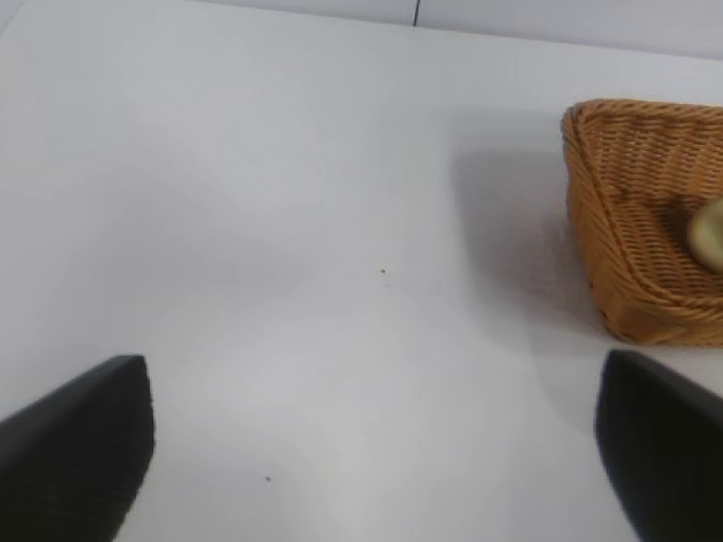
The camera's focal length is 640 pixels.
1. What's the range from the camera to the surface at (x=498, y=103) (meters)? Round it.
Roughly 0.60 meters.
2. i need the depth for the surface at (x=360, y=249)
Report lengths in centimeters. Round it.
Roughly 48 centimeters.
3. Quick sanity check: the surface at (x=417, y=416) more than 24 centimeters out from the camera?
Yes.
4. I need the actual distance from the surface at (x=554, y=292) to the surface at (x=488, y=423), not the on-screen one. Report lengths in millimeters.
Roughly 122 millimeters.
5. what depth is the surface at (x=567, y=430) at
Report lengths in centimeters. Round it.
Roughly 40 centimeters.
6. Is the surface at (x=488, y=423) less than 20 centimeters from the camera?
No.
